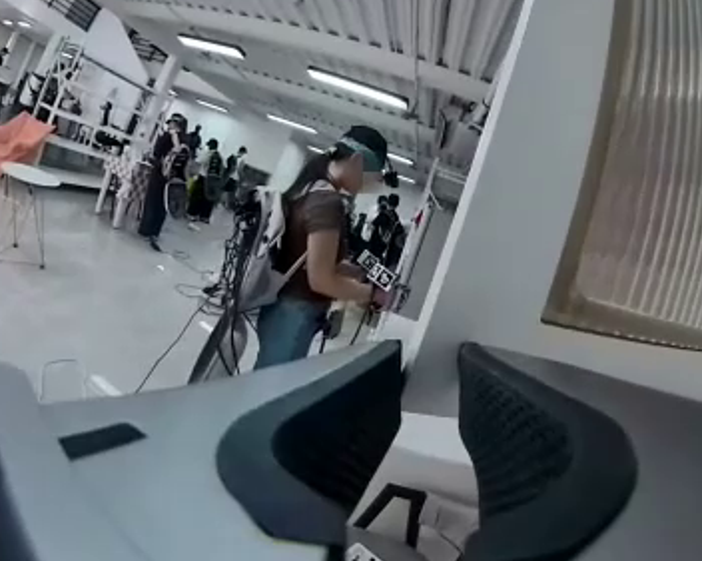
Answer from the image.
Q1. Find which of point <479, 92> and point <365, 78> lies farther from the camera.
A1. Point <365, 78>.

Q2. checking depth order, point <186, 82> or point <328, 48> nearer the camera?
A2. Point <328, 48>.

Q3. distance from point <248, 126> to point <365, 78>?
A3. 1.99 meters.

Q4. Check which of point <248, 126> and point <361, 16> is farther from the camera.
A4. Point <248, 126>.

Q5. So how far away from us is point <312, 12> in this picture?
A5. 2.22 meters.

